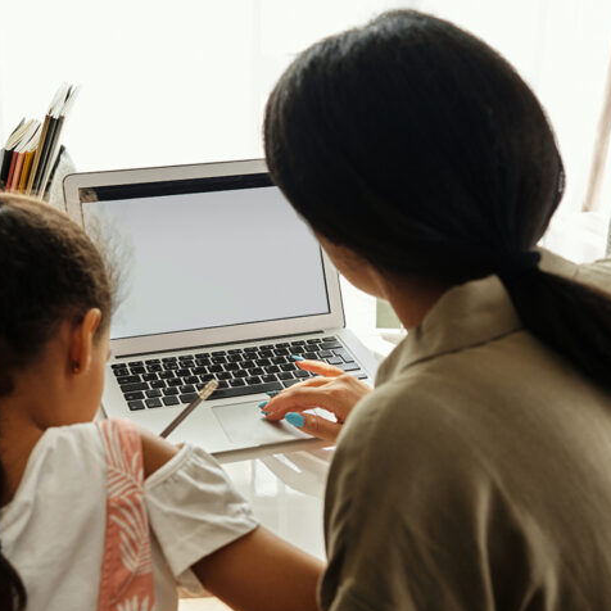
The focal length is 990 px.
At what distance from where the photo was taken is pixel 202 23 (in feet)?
7.76

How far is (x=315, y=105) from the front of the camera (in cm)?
72

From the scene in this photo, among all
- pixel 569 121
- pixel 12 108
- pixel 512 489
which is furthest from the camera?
pixel 569 121

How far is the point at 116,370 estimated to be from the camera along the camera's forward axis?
1.32 meters

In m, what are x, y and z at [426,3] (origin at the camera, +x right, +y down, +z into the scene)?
(0.31, -0.77, 2.51)

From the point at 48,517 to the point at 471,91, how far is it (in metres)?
0.48

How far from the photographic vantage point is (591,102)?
273 cm

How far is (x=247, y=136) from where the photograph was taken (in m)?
2.53

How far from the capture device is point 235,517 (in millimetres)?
879

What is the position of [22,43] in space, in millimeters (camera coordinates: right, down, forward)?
(-651, -604, 2251)

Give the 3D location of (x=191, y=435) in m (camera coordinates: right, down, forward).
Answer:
(-0.14, 0.15, 1.17)

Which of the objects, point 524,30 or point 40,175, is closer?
point 40,175

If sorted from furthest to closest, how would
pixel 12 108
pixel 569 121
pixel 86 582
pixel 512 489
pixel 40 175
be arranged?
pixel 569 121
pixel 12 108
pixel 40 175
pixel 86 582
pixel 512 489

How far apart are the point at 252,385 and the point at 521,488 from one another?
0.67 meters

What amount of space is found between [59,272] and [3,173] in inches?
22.6

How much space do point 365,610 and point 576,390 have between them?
0.21m

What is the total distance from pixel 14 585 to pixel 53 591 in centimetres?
4

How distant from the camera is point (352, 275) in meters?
0.83

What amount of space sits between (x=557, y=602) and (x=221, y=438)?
0.57m

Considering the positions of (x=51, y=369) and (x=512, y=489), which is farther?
(x=51, y=369)

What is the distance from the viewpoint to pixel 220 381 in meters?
1.29

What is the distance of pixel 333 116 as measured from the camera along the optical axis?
71 cm
